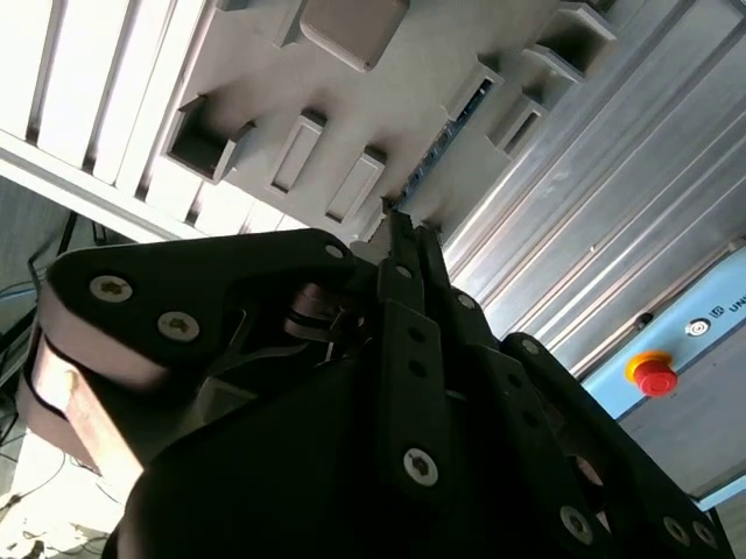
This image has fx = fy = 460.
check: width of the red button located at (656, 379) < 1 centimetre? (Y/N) N.
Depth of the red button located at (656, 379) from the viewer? Seen from the camera, the red button located at (656, 379) lies at a depth of 35.7 centimetres.
